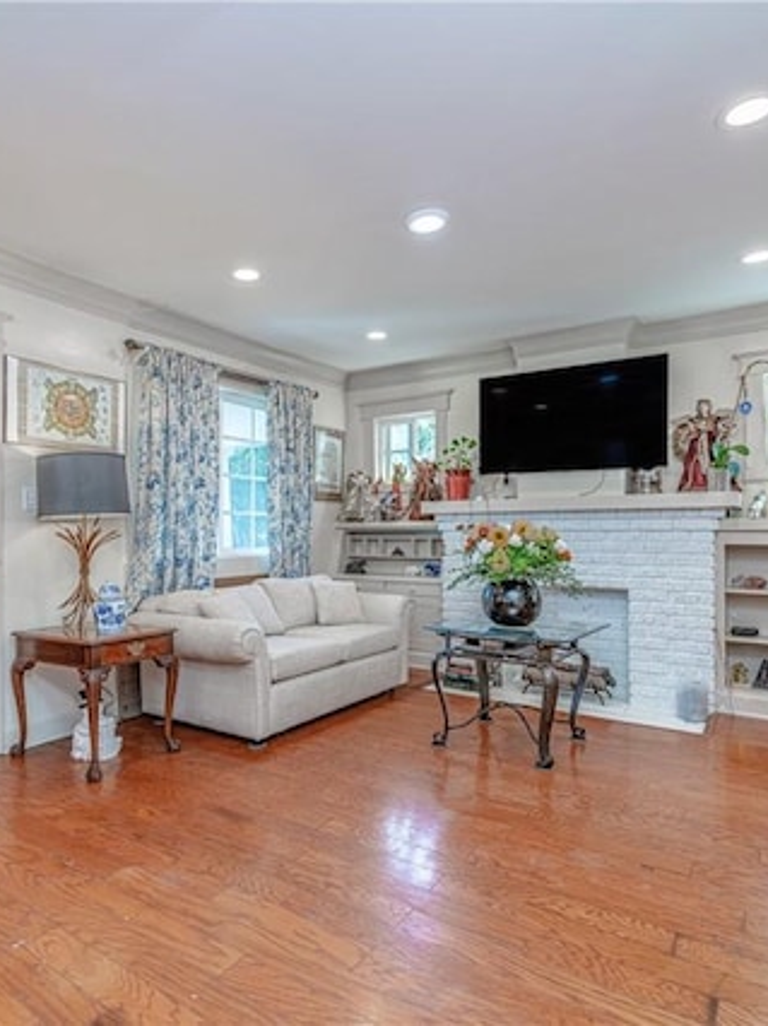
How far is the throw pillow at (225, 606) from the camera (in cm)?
415.2
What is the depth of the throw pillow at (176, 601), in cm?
405.1
